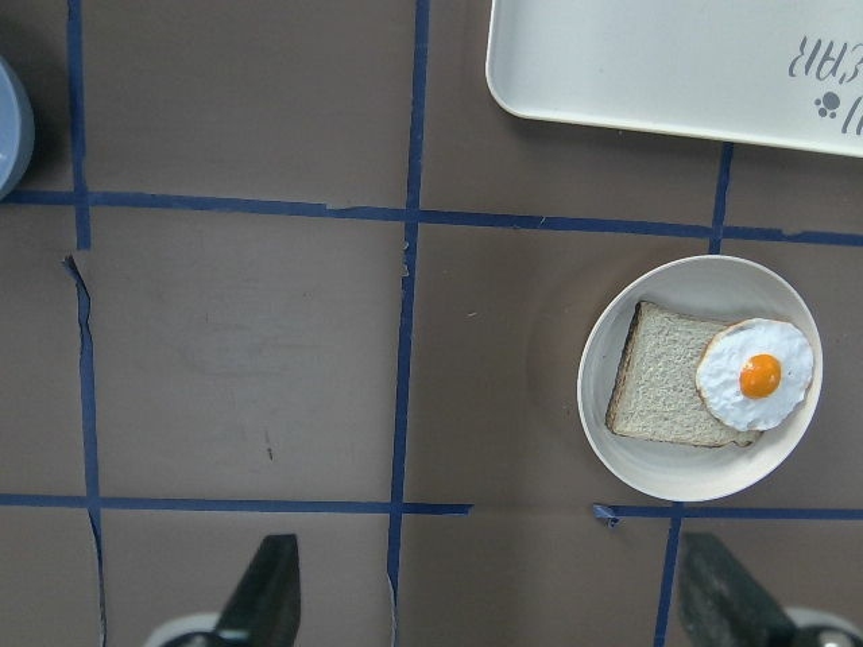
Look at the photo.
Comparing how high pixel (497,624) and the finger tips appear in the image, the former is lower.
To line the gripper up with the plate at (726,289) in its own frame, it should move 214 millimeters right and 49 millimeters up.
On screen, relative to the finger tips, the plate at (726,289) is higher.
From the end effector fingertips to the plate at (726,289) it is 406 millimeters.
